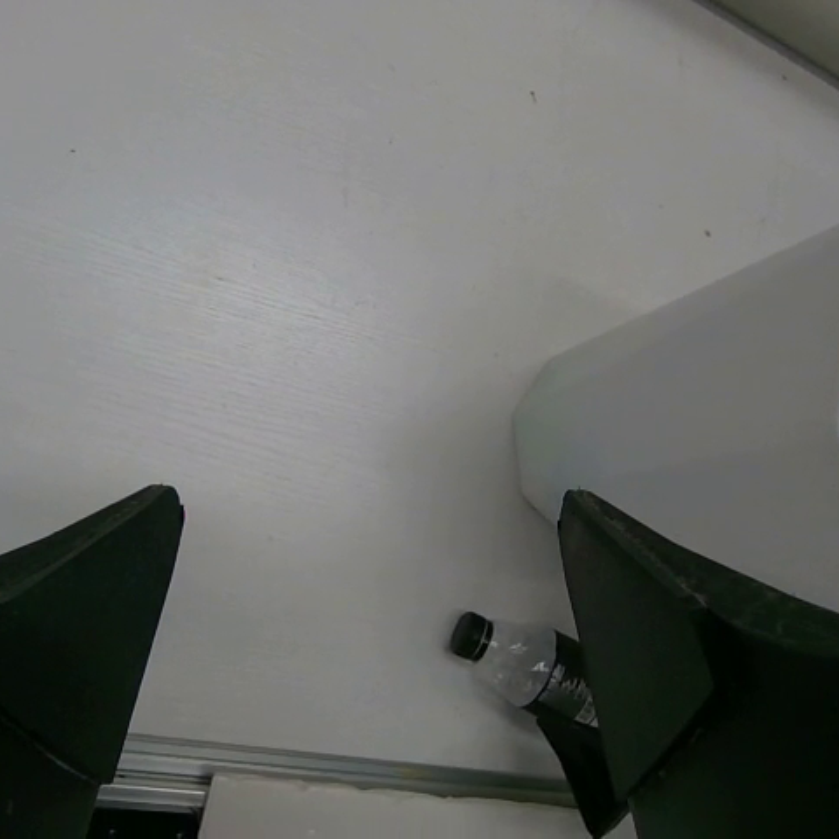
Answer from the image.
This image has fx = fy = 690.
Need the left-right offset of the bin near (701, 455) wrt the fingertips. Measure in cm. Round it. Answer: right: 15 centimeters
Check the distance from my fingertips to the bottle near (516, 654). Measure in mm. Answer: 405 millimeters
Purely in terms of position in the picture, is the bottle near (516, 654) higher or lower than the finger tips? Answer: lower
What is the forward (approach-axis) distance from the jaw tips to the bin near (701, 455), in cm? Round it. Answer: 11 centimeters
